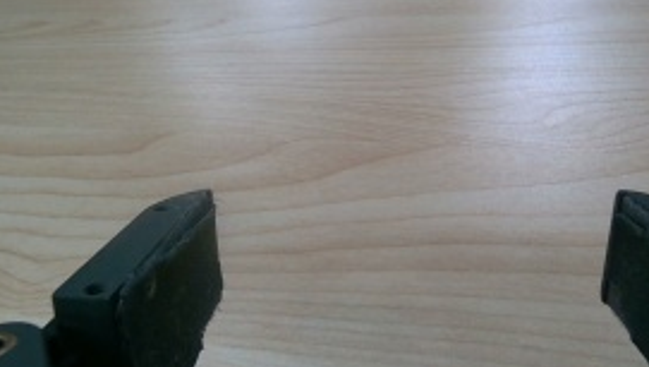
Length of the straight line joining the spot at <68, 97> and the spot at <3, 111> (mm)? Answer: roughly 30 millimetres
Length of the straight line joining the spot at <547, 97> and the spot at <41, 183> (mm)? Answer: roughly 198 millimetres
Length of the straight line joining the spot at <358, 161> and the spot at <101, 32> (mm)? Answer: roughly 193 millimetres
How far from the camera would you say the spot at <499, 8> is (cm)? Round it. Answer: I'd say 25 centimetres.
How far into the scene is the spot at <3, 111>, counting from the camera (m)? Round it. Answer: The depth is 0.26 metres.
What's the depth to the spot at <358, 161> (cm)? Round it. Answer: Maybe 19 centimetres.
